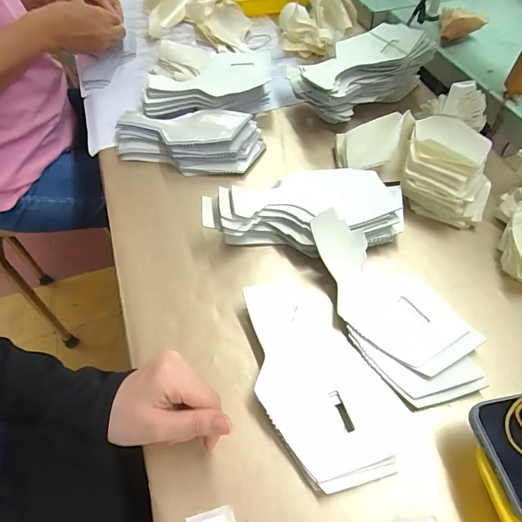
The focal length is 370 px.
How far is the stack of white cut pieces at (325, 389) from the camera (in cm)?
34.3
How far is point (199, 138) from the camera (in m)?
0.505
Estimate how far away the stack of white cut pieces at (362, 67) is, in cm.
55.8
